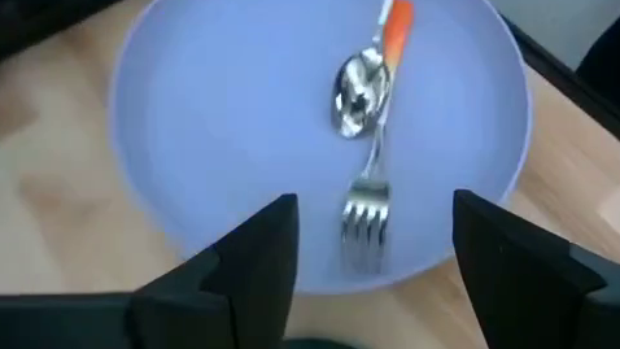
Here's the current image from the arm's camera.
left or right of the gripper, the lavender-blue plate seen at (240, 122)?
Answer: left
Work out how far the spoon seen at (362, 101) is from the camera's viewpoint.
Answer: about 10.1 inches
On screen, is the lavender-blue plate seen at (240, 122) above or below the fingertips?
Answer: above
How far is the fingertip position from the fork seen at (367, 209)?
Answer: about 5.0 inches
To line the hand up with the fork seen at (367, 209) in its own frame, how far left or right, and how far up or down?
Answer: 0.3 inches to the right, 2.4 inches down
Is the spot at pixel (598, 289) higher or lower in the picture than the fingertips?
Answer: lower
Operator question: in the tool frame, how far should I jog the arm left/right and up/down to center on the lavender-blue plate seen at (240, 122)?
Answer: 2.7 inches to the left, 1.0 inches down
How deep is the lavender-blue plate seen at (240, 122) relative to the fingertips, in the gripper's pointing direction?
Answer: about 6.1 inches
